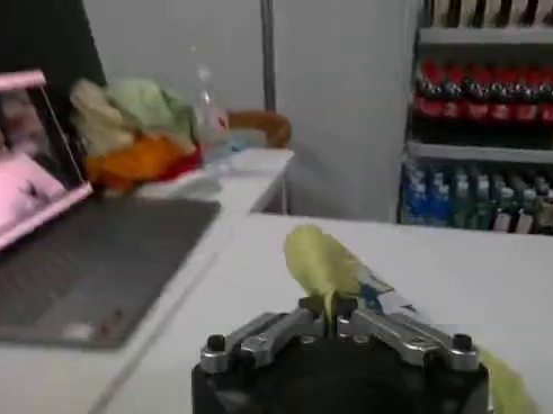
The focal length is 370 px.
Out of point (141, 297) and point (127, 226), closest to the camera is point (141, 297).
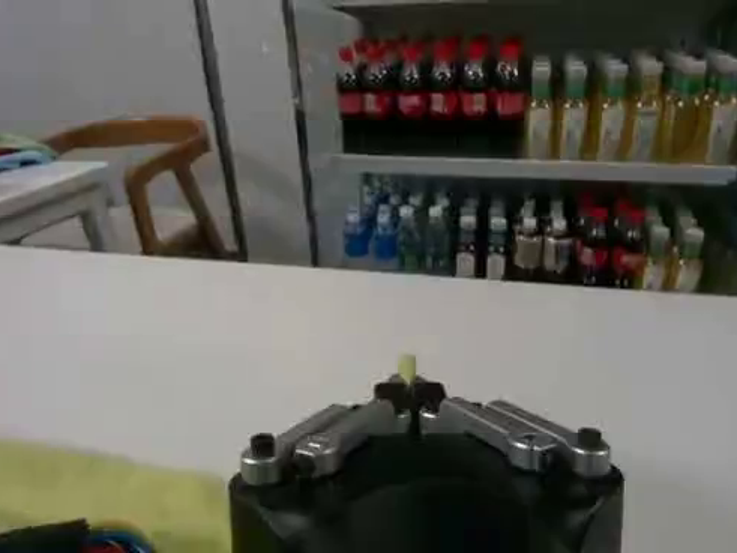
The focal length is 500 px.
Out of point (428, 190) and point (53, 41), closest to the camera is point (428, 190).
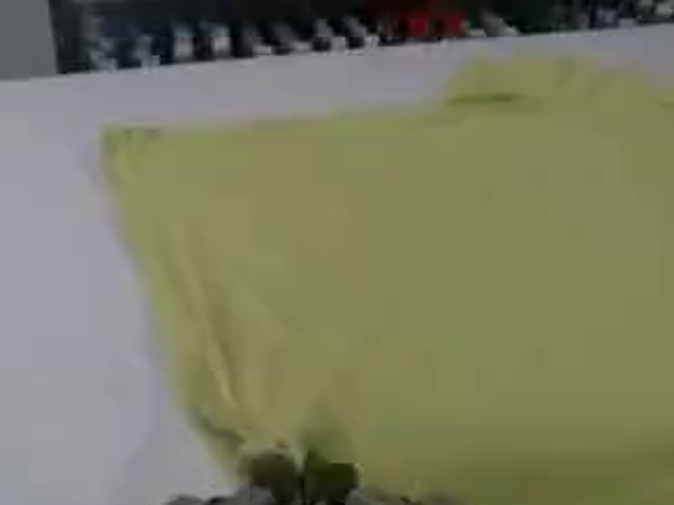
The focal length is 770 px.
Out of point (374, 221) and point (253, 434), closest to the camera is point (253, 434).
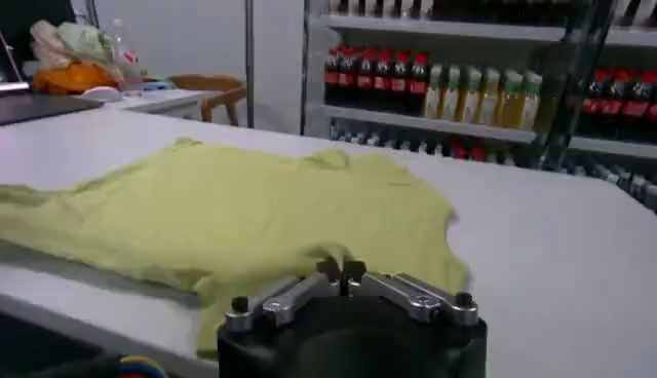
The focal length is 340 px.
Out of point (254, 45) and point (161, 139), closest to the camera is point (161, 139).
